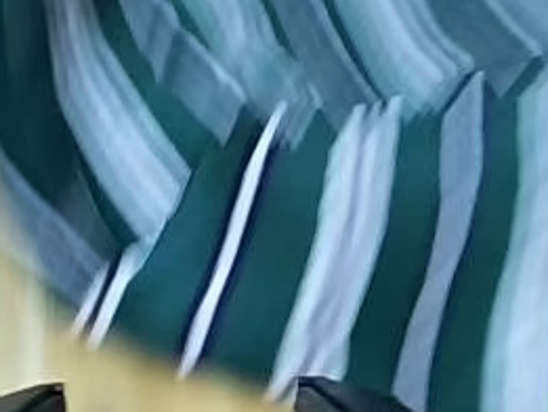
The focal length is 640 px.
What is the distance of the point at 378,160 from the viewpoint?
167 mm

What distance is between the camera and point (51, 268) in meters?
0.14

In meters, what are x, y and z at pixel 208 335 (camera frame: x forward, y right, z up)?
(0.135, -0.014, -0.028)

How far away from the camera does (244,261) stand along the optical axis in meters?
0.14

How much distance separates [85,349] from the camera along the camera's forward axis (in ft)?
0.42

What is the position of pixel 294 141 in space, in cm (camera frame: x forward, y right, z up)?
(16.3, 0.5, 1.5)

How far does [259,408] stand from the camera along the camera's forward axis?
0.13 metres

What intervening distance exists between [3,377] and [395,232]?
0.10m

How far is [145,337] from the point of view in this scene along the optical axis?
0.13m

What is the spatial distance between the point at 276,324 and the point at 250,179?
0.04m

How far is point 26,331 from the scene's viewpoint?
129 mm

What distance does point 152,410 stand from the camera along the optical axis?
12.5cm

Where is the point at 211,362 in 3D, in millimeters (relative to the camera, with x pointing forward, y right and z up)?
(133, -13, -33)

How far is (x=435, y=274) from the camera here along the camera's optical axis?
0.16 metres
